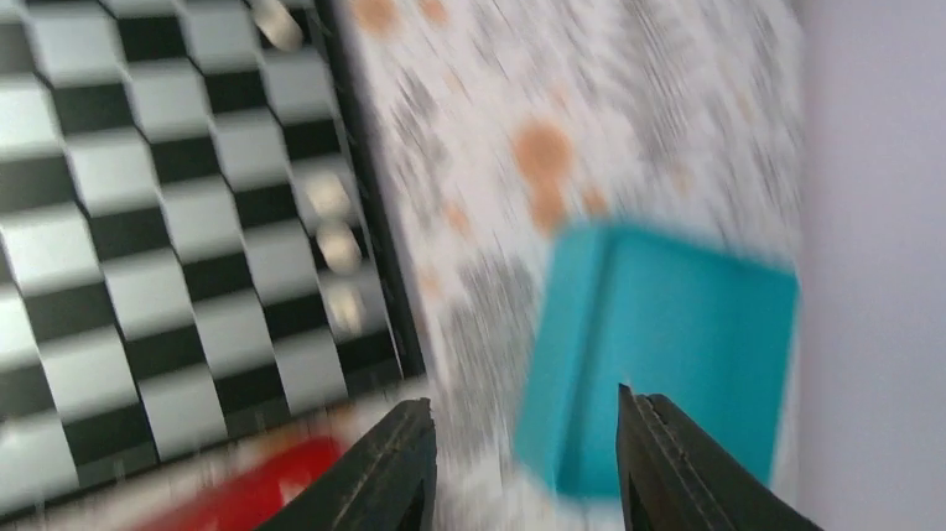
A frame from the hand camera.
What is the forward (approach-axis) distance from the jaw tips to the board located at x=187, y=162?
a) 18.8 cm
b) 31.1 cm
a
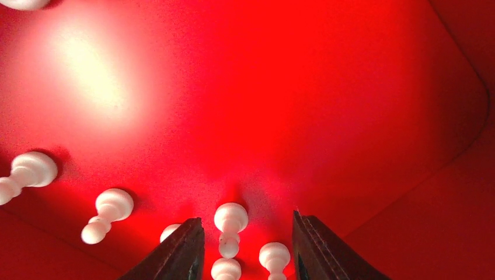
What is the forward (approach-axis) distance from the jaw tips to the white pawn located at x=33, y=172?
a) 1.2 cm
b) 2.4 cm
a
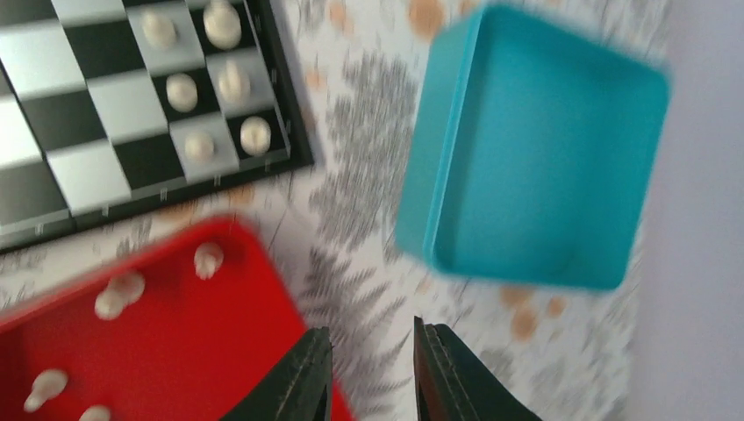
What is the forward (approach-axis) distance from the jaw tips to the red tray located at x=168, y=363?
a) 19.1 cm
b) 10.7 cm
b
